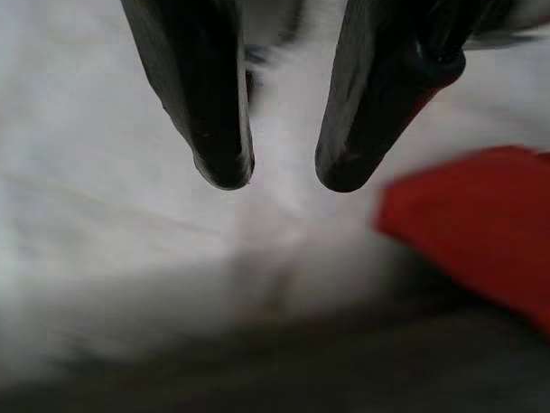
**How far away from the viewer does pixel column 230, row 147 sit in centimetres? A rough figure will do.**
7 centimeters

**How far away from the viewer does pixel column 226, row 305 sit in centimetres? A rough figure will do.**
71 centimeters

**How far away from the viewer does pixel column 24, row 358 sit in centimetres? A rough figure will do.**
69 centimeters

